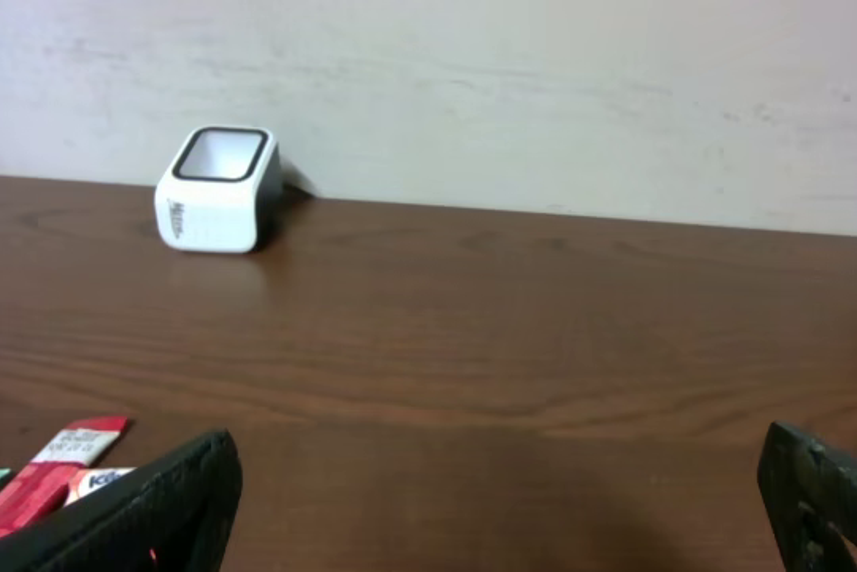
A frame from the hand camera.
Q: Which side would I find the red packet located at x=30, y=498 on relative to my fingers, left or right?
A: left
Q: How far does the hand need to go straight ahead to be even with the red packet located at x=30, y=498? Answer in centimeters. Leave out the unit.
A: 11
